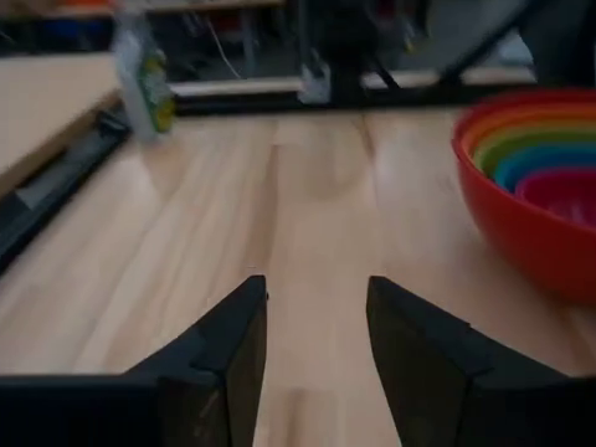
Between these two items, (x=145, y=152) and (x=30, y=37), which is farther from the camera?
(x=30, y=37)

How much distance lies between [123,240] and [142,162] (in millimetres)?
188

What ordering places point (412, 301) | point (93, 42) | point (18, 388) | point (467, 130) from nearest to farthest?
point (18, 388)
point (412, 301)
point (467, 130)
point (93, 42)

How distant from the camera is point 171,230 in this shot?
0.45 metres

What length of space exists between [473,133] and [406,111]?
1.015 feet

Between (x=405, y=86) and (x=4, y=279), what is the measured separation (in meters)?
0.64

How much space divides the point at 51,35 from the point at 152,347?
11.310 ft

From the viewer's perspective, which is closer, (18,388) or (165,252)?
(18,388)

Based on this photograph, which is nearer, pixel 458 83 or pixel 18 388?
pixel 18 388

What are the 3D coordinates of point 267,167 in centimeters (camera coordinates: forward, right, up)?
(55.1, -4.2, 7.7)

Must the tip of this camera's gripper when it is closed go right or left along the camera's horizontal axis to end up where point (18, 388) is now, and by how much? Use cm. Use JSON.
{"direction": "left", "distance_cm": 3.2}

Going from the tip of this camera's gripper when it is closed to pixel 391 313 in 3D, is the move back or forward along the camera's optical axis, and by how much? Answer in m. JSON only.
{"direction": "back", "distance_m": 0.022}

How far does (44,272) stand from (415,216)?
1.298ft

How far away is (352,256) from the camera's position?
39.6cm

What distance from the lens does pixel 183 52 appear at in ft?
10.14

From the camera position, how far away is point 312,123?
658mm

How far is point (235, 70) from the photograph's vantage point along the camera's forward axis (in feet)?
9.75

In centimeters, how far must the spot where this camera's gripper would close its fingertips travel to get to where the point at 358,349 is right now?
22.0

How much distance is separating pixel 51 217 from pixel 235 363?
20.25 inches

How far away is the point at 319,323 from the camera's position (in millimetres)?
334

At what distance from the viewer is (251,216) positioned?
1.511ft

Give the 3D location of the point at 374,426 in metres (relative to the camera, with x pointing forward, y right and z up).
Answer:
(0.264, 0.050, -0.134)

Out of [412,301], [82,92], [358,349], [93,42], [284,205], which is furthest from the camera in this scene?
[93,42]

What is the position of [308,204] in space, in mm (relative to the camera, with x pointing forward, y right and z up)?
(472, 12, 22)

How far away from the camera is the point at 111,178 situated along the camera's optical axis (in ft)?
1.83

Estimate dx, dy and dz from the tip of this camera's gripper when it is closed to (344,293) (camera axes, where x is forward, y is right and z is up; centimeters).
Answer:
(24.9, 3.3, -4.2)

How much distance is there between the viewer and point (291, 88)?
0.74m
